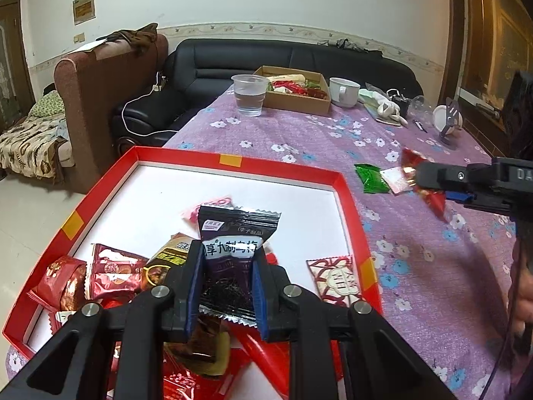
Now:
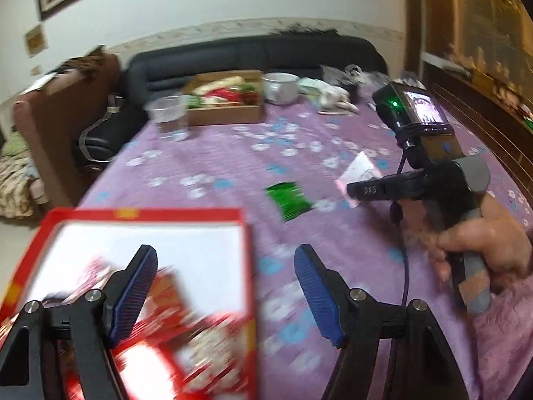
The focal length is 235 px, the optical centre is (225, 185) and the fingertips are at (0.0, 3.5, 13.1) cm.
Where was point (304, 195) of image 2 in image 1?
[378, 177]
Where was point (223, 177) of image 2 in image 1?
[306, 152]
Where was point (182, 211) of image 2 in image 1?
[286, 167]
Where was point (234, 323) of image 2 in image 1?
[351, 264]
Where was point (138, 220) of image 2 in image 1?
[237, 169]
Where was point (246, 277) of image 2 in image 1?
[354, 227]
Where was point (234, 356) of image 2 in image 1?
[360, 291]
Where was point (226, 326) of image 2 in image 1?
[345, 266]
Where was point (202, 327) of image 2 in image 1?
[324, 267]
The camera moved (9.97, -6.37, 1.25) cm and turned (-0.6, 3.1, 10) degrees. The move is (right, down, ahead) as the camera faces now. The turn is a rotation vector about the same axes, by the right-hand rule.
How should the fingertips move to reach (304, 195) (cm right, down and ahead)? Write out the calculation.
In image 1: (378, 177)
Lens distortion: too large to triangulate
Depth ≈ 28.8 cm
Right of the camera ≈ 10.2 cm
Down from the camera ≈ 1.2 cm
Offset = (right, down, depth) - fingertips = (10.2, 1.2, 28.8) - (0.0, 3.5, 13.1) = (10.2, -2.3, 15.7) cm
Between the fingers? no
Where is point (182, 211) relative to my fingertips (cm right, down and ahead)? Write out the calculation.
In image 1: (286, 167)
Lens distortion: small
With the camera's turn undone = (286, 167) rotated by (0.6, -3.1, -10) degrees = (269, 156)
Shift in x = 269 - 182 = 87 px
Pixels from centre = 269 - 225 = 44 px
Depth = (focal length * move right - pixels from centre * move ahead) / shift = (235 * 9.97 - 44 * 1.25) / 87 = (2342.95 - 55) / 87 = 2287.95 / 87 = 26.3 cm
Right of the camera = (x - centre x) * depth / focal length = (182 - 225) * 26.3 / 235 = -4.8 cm
Down from the camera = (y - centre y) * depth / focal length = (211 - 185) * 26.3 / 235 = 2.9 cm
Offset = (right, down, depth) - fingertips = (-4.8, 2.9, 26.3) - (0.0, 3.5, 13.1) = (-4.8, -0.6, 13.2) cm
Between the fingers? no
